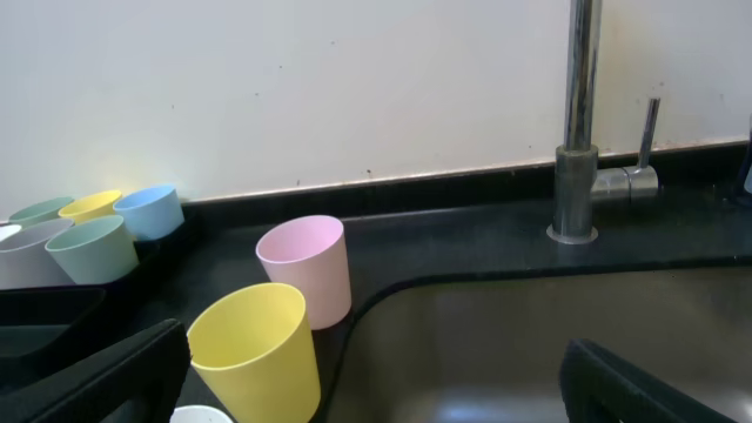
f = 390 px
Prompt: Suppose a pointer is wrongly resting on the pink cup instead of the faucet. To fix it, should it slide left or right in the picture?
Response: right

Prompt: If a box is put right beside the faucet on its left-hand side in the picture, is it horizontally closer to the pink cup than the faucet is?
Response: yes

